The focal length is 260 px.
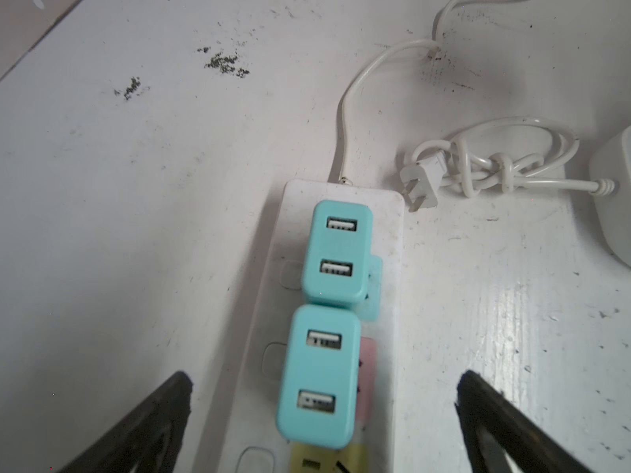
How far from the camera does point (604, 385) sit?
0.147m

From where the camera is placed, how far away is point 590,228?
17.9cm

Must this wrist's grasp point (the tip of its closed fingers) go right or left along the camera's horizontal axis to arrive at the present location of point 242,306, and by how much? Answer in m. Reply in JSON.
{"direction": "left", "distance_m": 0.049}

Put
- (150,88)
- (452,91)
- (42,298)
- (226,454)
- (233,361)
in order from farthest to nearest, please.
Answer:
(150,88)
(452,91)
(42,298)
(233,361)
(226,454)

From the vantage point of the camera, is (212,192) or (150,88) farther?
(150,88)

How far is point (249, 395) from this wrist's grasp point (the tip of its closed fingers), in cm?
5.4

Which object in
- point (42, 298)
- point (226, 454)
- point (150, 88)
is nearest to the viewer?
point (226, 454)

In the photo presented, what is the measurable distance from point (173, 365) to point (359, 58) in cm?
28.5

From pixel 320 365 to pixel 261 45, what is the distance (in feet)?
0.971

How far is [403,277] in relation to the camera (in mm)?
177

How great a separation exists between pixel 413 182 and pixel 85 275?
0.773ft

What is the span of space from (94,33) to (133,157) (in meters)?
0.187

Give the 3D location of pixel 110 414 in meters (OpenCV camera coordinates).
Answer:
(-0.118, 0.096, 0.159)

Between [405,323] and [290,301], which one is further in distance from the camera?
[405,323]

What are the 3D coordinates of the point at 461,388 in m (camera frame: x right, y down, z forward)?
(0.051, 0.049, 0.092)

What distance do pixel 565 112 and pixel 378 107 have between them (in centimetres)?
15.9

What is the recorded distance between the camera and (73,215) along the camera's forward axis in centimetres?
21.1

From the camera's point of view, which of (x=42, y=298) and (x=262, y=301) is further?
(x=42, y=298)

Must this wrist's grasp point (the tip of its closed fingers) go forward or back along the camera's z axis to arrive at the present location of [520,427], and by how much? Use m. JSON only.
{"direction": "back", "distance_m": 0.028}

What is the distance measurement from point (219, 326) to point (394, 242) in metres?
0.120

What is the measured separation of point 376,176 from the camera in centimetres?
20.6

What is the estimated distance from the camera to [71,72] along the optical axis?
0.275 meters

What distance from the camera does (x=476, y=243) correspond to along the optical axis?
0.182 meters

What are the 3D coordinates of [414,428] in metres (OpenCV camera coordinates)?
(0.054, 0.098, 0.146)

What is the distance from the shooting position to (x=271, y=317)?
0.467 ft

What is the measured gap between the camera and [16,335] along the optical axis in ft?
0.591

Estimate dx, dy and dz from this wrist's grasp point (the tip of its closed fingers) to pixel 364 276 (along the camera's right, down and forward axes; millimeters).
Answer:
(17, -35, 6)
